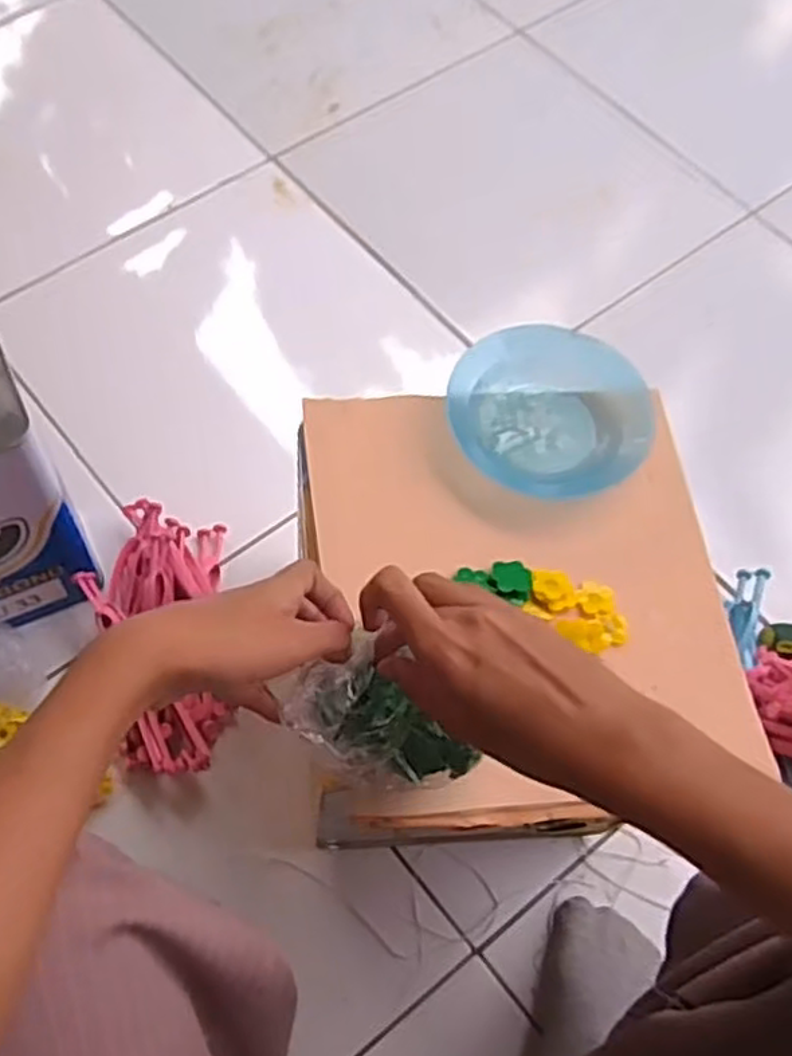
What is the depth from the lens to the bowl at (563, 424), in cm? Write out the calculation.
Opposite edges: (445, 410), (655, 410)
Actual size across the view ≈ 13.7 cm
Size in the image = 655 - 445 = 210 px
Focal length ≈ 850 px
Depth = focal length × actual size / size in the image = 850 × 13.7 / 210 = 55.5 cm
